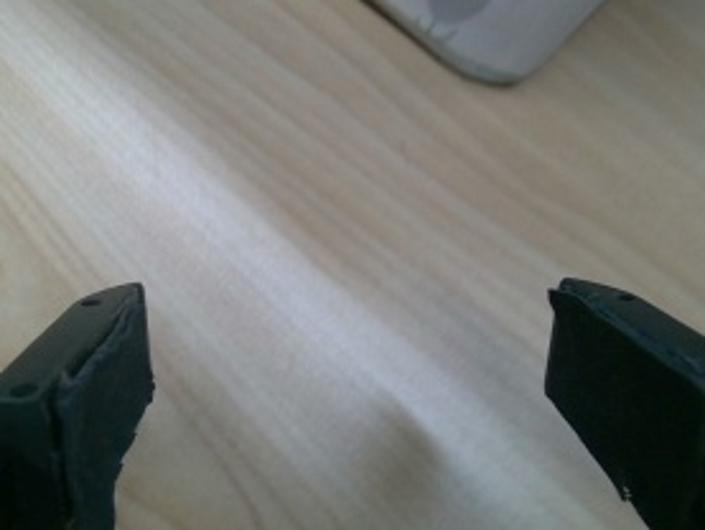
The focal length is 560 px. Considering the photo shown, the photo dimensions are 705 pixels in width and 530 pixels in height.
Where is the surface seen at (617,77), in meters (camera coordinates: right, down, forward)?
(0.093, -0.066, 0.205)

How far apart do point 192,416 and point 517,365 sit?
7.9 centimetres

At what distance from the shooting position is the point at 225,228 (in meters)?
0.132

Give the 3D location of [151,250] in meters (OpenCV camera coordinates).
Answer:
(-0.046, -0.003, 0.124)

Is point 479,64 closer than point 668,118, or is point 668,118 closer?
point 479,64

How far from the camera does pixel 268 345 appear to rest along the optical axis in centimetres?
12.2

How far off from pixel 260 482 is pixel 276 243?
0.055m

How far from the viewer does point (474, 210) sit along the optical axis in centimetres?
15.7

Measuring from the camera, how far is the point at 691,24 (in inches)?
9.23

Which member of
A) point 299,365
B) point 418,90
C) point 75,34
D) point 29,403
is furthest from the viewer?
point 418,90

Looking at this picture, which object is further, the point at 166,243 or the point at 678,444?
the point at 166,243

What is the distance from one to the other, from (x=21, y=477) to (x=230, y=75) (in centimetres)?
12.2

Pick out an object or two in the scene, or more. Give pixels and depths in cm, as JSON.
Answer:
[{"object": "bin", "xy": [492, 11], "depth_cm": 16.1}]

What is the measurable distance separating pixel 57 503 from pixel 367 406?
2.89 inches

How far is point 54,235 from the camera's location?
4.65 inches

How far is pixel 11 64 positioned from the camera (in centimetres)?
13.4

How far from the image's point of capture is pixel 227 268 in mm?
127

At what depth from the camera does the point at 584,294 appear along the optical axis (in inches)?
3.61
